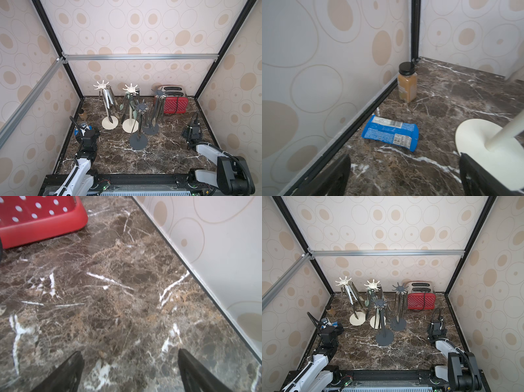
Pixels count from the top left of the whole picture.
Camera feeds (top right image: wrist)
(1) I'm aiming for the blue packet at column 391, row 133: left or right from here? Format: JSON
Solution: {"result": "left"}
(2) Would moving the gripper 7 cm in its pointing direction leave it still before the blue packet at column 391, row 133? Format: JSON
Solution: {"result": true}
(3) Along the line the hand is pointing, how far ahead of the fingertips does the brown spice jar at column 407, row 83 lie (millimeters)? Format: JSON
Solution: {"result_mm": 207}
